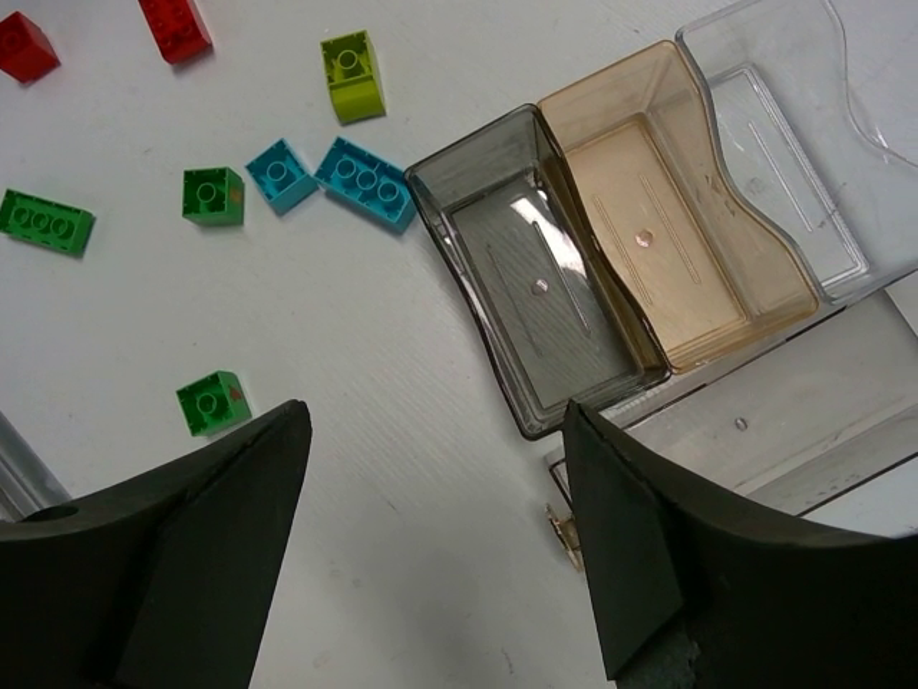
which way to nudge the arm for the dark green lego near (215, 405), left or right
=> Left for the dark green lego near (215, 405).
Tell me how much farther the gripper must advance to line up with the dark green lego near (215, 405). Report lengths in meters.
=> 0.112 m ahead.
